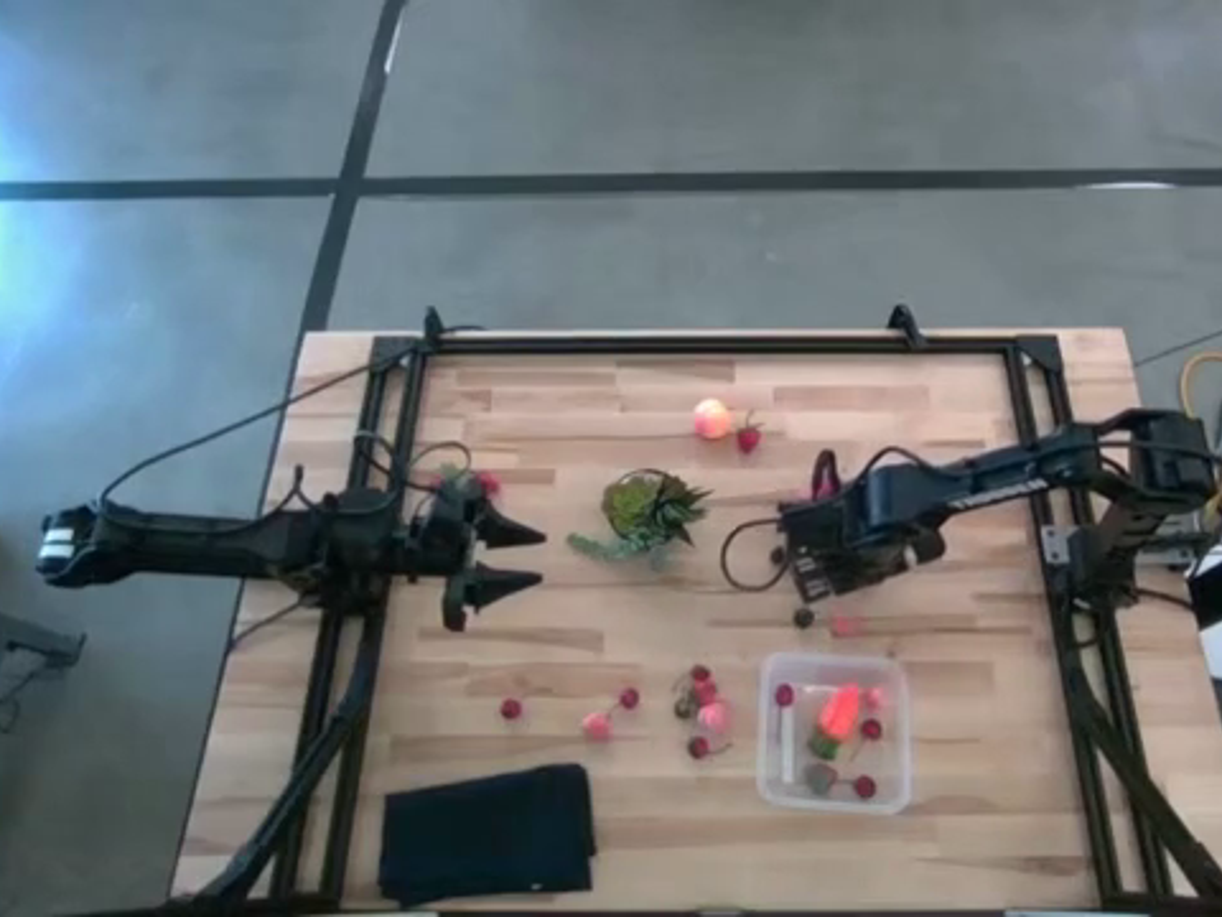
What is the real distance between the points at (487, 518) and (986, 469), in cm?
53.8
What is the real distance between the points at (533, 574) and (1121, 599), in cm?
66.3
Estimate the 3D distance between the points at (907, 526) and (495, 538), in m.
0.47
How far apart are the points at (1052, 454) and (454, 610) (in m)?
0.59
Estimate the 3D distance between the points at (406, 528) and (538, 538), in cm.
14.6
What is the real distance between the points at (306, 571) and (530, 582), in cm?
23.0
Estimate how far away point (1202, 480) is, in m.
0.66
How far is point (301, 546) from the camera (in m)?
0.85
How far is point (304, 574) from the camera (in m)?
0.85
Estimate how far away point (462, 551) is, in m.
0.90
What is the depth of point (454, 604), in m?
0.82
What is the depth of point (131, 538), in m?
0.82
